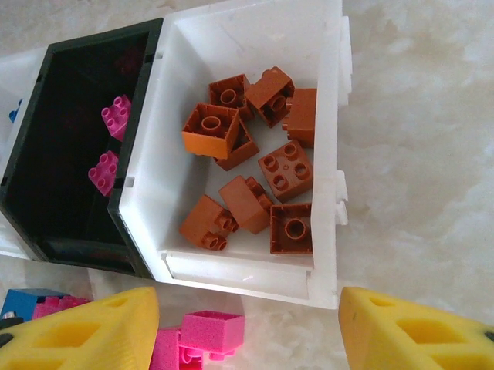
What sign is the blue lego at x=21, y=301's horizontal offset from centre if leftward counts as positive, positive or negative?
positive

Suppose the orange-brown brick at x=206, y=227 is dragged straight away from the blue lego at x=21, y=301. Which way does it move in the camera's view, left or right?
right

If this photo were flipped left-to-right, would the pink block at x=213, y=331 be to the left or right of the pink lego at x=102, y=175?
left

If a detector's box for the pink block at x=213, y=331 landed squarely on the pink lego at x=102, y=175, is the box displaced to the right or left of where it belongs?
left

